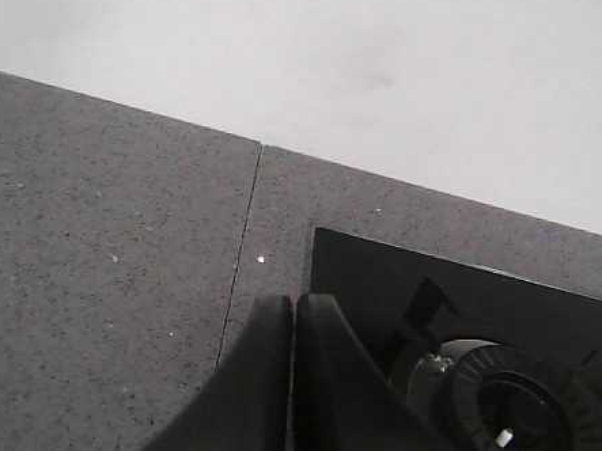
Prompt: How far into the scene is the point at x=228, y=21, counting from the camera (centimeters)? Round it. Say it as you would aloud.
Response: Fifty-six centimetres.

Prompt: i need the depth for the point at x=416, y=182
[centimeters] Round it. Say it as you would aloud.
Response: Sixty-six centimetres.

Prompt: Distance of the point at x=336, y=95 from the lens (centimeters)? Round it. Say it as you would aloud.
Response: Sixty centimetres.

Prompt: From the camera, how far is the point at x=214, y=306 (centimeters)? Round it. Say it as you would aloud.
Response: Forty-nine centimetres.

